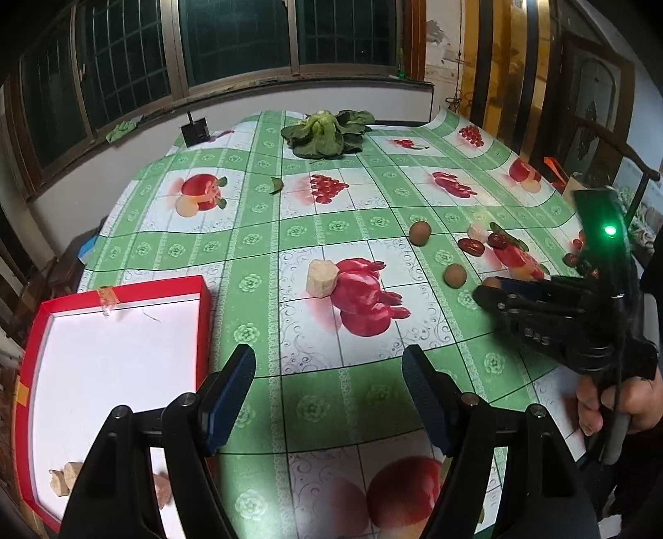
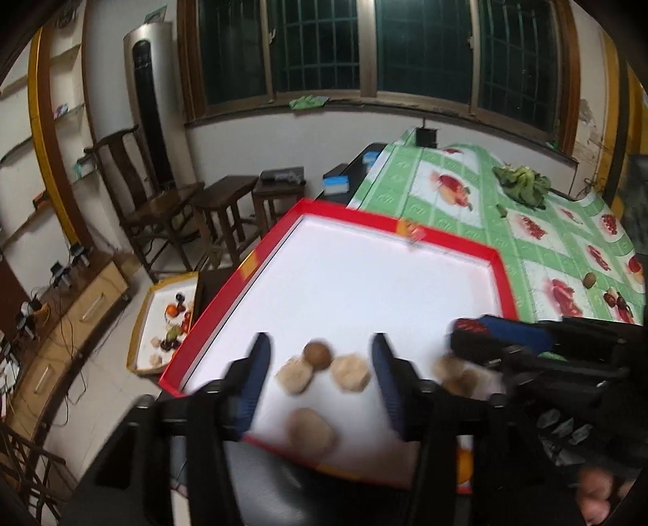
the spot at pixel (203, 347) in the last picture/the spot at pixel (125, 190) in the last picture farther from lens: the spot at pixel (125, 190) in the last picture
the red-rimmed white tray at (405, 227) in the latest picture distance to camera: 27 cm
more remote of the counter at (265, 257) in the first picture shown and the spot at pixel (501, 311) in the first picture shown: the counter at (265, 257) in the first picture shown
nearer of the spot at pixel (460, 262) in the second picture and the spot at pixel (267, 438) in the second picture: the spot at pixel (267, 438) in the second picture
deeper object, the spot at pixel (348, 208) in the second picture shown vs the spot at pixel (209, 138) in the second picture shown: the spot at pixel (209, 138) in the second picture shown
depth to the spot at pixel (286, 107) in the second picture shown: 123 cm
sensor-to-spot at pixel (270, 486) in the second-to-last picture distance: 12 cm
